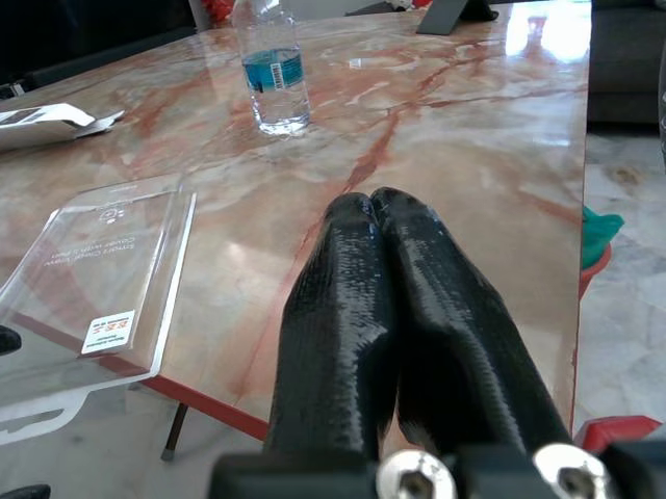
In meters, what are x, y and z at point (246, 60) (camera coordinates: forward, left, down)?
(0.348, 0.070, -0.151)

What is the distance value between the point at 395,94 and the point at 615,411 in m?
0.813

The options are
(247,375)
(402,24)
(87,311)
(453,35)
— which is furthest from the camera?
(402,24)

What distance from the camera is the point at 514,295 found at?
190 mm

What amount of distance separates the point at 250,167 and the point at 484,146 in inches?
7.08

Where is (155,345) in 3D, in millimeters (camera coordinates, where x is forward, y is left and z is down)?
(196, 82, 47)

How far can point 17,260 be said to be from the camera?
0.275 meters

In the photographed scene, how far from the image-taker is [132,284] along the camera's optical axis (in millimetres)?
236

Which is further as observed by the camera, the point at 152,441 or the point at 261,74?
the point at 152,441

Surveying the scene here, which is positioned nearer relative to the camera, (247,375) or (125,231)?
(247,375)

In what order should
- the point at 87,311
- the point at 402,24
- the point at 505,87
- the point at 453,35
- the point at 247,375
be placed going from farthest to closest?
1. the point at 402,24
2. the point at 453,35
3. the point at 505,87
4. the point at 87,311
5. the point at 247,375

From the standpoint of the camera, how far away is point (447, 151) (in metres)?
0.312

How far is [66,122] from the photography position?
428 mm

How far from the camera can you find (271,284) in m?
0.220

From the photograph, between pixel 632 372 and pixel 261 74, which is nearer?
pixel 261 74

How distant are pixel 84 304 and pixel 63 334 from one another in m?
0.021

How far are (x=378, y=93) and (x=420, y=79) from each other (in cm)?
5.5

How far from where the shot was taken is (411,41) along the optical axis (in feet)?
2.024

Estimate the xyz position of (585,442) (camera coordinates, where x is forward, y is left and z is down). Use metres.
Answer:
(0.406, -0.244, 0.191)

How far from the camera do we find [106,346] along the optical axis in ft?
0.655

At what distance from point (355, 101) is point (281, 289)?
280mm

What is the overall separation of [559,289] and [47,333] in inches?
9.77

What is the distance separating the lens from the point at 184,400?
18.6cm
